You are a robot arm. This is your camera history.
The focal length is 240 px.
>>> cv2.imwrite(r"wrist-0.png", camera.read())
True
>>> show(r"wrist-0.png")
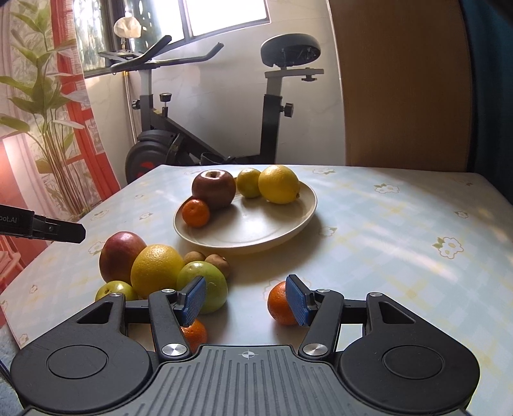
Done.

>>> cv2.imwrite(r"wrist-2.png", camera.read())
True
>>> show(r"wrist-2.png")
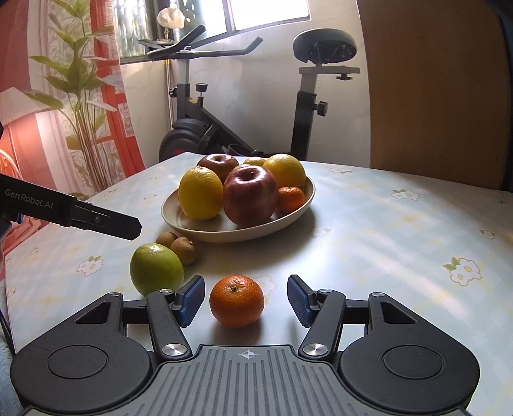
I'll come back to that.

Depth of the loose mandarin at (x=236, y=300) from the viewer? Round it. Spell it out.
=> Fifteen centimetres
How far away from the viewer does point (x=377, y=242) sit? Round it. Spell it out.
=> Twenty-one centimetres
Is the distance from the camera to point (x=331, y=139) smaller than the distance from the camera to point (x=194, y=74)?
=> Yes
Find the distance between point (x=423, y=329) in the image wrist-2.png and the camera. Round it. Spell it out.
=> Five centimetres
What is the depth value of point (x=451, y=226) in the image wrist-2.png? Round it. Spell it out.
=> Twenty centimetres
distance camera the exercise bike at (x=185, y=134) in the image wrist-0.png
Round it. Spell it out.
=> Ninety-four centimetres
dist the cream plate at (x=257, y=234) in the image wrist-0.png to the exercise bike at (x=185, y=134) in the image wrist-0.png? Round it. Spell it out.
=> Eighty centimetres
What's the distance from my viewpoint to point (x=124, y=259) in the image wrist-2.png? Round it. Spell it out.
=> Twenty-five centimetres
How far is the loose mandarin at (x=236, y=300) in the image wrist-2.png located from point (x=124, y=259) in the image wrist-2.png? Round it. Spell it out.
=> Seventeen centimetres
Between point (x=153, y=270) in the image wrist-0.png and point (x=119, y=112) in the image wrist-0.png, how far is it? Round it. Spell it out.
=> One hundred thirty-five centimetres
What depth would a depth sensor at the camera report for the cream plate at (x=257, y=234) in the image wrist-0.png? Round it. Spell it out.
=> Thirty centimetres
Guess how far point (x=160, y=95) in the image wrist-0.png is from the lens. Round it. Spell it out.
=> Eighty-six centimetres
